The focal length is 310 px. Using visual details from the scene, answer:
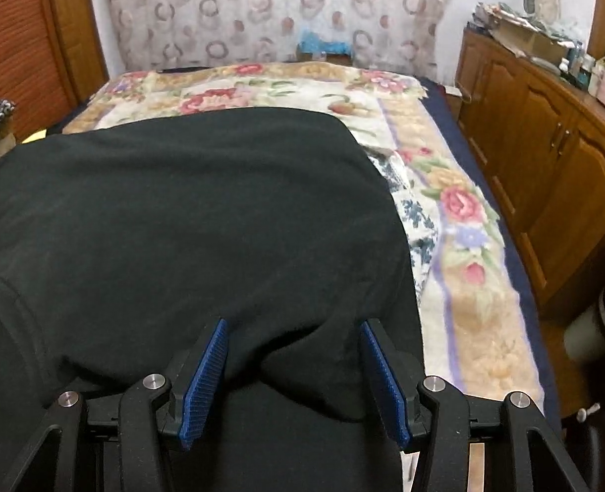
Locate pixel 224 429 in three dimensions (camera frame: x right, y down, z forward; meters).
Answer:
(-0.031, 0.073, 0.104)

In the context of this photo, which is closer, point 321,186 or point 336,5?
point 321,186

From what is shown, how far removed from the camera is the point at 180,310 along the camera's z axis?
0.421 feet

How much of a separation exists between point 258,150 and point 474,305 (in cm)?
40.8

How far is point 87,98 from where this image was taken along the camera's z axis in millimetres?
1078

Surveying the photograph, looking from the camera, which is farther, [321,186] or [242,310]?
[321,186]

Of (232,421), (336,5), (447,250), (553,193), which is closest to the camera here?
(232,421)

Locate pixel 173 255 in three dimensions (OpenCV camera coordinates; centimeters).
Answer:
(-6.6, 0.5, 14.6)

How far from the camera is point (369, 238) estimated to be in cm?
15.9

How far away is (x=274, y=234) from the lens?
0.157 m

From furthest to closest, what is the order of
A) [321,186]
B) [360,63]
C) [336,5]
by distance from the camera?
[360,63]
[336,5]
[321,186]

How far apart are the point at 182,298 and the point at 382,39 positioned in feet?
6.223

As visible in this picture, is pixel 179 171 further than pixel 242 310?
Yes

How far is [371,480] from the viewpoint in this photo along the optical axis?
3.74 inches

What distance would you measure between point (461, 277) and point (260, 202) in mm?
415

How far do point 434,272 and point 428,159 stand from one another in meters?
0.346

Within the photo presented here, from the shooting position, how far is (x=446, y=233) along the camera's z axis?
0.524m

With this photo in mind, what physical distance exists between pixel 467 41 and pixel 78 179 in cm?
201.8

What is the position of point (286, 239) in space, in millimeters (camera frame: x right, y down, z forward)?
(-8, -3, 155)

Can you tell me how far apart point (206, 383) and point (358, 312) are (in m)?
0.068

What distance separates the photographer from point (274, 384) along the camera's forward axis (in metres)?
0.116

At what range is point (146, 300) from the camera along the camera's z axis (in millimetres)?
130

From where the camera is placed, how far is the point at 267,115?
244mm
